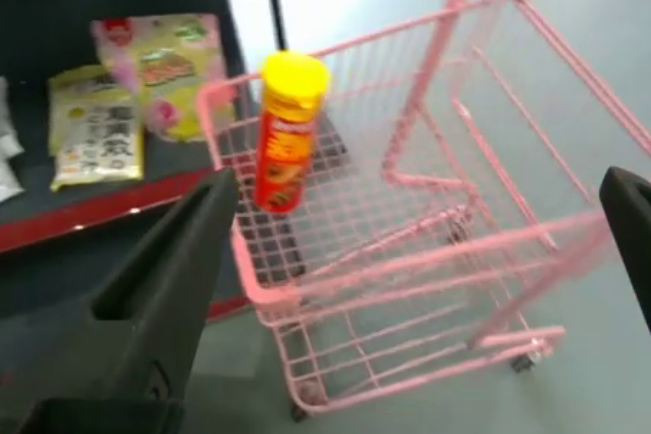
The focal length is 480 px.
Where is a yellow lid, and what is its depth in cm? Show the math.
Pixel: (293, 72)
Edge pixels: (265, 63), (325, 89)
Size in the image = √((325 - 265)² + (89 - 63)²) = 65 px
Physical size ≈ 6.7 cm
Distance from the camera = focal length × physical size / size in the image = 480 × 6.7 / 65 = 49.5 cm
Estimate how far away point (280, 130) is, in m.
0.501
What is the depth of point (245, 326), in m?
1.155
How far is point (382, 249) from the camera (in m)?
1.185
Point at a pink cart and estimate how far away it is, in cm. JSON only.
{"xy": [393, 243], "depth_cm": 118.1}
